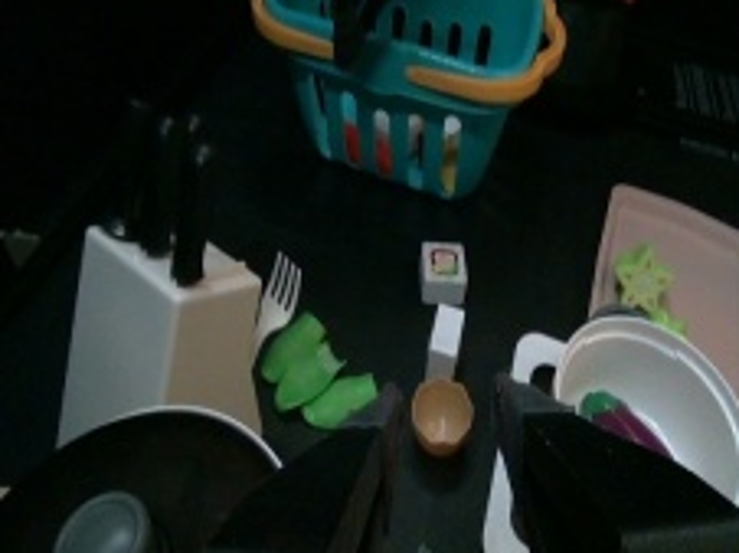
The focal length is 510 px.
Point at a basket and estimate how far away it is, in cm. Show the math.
Pixel: (426, 103)
Endpoints: (254, 8), (521, 97)
Apparent size = √((521 - 254)² + (97 - 8)²) = 281 px
Physical size ≈ 23.2 cm
Distance from the camera = focal length × physical size / apparent size = 510 × 23.2 / 281 = 42.1 cm
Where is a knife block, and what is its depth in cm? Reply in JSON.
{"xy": [142, 338], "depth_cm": 25.6}
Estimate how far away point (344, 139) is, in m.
0.492
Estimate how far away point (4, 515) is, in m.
0.163
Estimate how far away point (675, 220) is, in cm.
53.8
